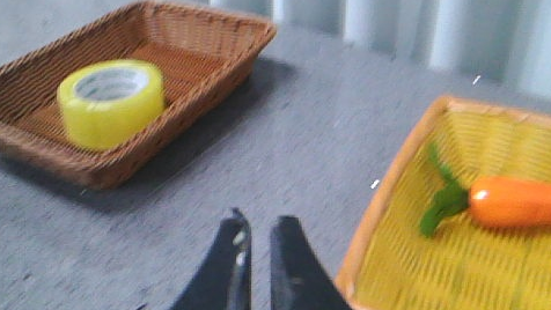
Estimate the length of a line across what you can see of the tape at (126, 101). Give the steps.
Real size ≈ 10.9 cm
Edges: (61, 116), (162, 91)
Size in the image = √((162 - 61)² + (116 - 91)²) = 104 px
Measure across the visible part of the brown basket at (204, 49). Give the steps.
Real size ≈ 35.2 cm
Edges: (2, 153), (270, 21)
Size in the image = √((270 - 2)² + (153 - 21)²) = 299 px
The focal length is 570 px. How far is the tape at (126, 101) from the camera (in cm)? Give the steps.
Distance from the camera = focal length × real size / size in the image = 570 × 10.9 / 104 = 59.7 cm
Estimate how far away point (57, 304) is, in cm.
45.3
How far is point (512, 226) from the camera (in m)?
0.488
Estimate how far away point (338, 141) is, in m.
0.627
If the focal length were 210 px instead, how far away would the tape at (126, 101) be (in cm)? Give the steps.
Distance from the camera = focal length × real size / size in the image = 210 × 10.9 / 104 = 22.0 cm
